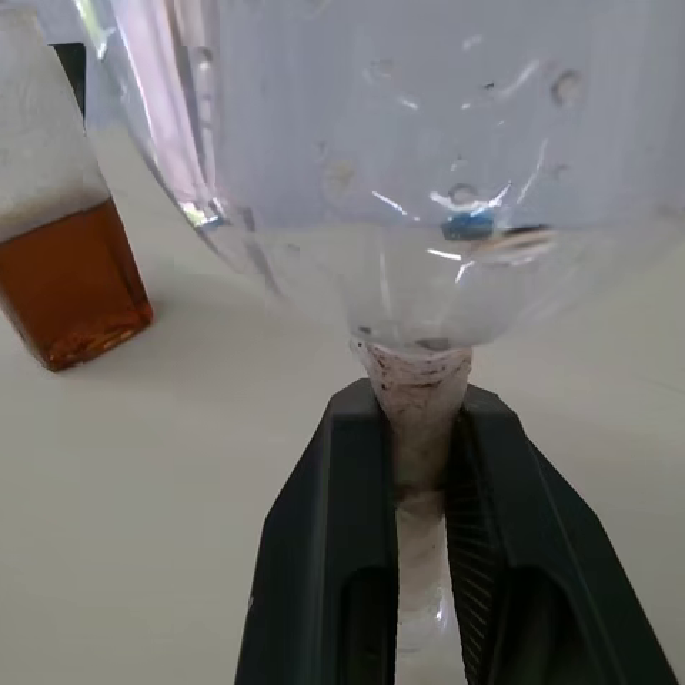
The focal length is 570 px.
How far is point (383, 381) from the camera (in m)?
0.072
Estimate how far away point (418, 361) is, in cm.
6.7
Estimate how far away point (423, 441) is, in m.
0.077
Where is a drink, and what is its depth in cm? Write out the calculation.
Location: (63, 278)
Edges: (43, 225), (89, 359)
Size in the image = √((89 − 43)² + (359 − 225)²) = 142 px
Physical size ≈ 6.1 cm
Depth = focal length × physical size / size in the image = 570 × 6.1 / 142 = 24.5 cm
